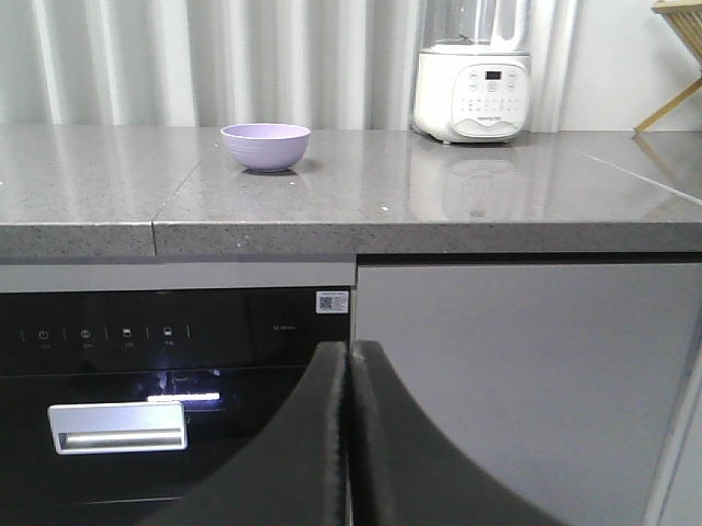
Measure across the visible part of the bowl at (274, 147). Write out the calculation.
True span: about 11.5 cm
Edges: (226, 147), (305, 147)
Span in the image = 305 - 226 = 79 px
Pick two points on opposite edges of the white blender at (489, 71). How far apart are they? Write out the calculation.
True span: about 21.4 cm
Edges: (417, 71), (529, 71)
Span in the image = 529 - 417 = 112 px
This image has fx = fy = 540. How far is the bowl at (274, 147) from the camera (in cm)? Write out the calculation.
Depth = focal length * true span / span in the image = 540 * 11.5 / 79 = 78.6 cm
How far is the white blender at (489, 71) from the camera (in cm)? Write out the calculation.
Depth = focal length * true span / span in the image = 540 * 21.4 / 112 = 103.2 cm
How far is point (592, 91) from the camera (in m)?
1.239
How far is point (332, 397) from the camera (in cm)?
9.2
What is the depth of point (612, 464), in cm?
80.7
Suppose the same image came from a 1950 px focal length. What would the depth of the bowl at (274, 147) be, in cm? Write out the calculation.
Depth = focal length * true span / span in the image = 1950 * 11.5 / 79 = 283.9 cm
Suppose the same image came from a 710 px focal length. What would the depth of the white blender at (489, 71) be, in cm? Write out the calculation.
Depth = focal length * true span / span in the image = 710 * 21.4 / 112 = 135.7 cm
